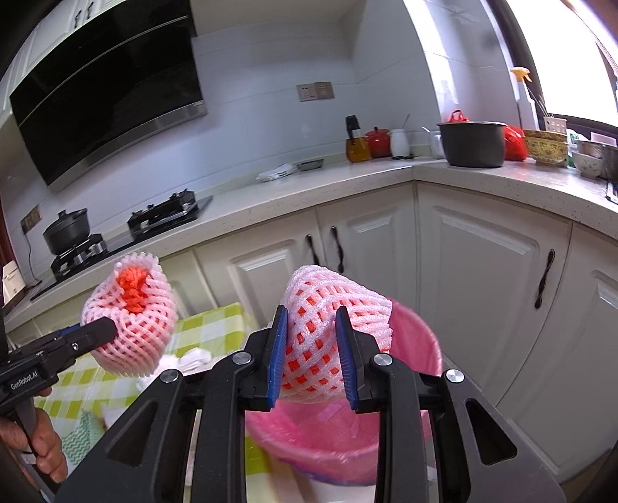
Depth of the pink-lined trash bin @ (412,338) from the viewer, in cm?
About 27.9 centimetres.
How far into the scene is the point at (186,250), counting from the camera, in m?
Looks like 0.483 metres.
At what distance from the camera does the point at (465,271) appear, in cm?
The depth is 51.8 centimetres.
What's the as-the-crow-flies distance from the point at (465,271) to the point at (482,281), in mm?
Roughly 61 millimetres in a straight line.
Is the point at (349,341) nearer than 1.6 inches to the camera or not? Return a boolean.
False
